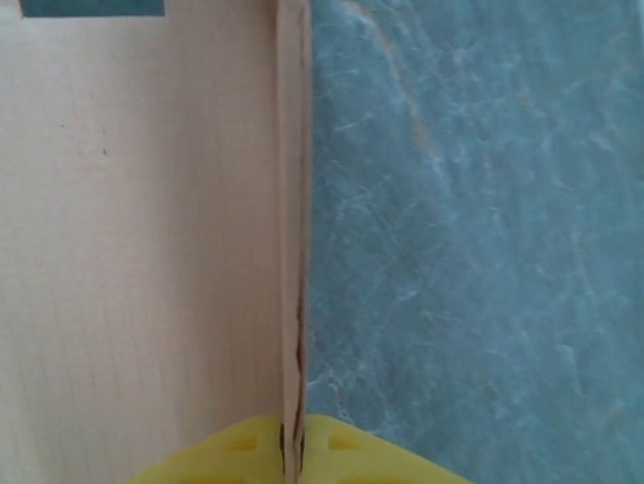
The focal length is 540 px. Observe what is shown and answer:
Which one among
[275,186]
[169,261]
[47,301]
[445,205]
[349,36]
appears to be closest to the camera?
[47,301]

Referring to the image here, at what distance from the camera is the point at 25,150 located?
6.04 inches

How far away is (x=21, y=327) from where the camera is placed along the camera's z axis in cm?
14.7

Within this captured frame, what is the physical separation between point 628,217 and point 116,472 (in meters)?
0.347

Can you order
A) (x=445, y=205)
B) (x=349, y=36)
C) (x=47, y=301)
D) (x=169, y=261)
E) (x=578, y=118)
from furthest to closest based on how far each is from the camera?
(x=578, y=118) → (x=445, y=205) → (x=349, y=36) → (x=169, y=261) → (x=47, y=301)

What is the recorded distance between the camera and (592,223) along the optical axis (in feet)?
1.107

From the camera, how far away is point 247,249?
0.195m

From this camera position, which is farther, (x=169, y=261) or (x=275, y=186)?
(x=275, y=186)

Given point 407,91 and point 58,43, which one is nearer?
point 58,43

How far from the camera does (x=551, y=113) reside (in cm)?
32.0

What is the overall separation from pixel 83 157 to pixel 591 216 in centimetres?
29.7

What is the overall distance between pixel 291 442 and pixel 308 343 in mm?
131

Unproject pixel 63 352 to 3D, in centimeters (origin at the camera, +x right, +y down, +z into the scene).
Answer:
(-7.6, 3.2, 15.3)

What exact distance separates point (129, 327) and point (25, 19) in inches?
3.88

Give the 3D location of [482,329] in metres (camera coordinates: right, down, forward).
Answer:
(0.080, 0.044, 0.271)

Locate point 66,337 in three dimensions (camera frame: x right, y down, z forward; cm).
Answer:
(-7.5, 2.8, 15.4)

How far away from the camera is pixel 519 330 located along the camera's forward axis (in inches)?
11.33

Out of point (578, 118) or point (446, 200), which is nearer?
point (446, 200)

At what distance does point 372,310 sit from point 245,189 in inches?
3.05

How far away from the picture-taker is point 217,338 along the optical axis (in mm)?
184

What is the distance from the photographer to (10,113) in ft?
0.499

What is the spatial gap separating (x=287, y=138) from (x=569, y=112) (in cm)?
20.8

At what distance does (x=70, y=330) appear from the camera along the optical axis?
0.508 ft
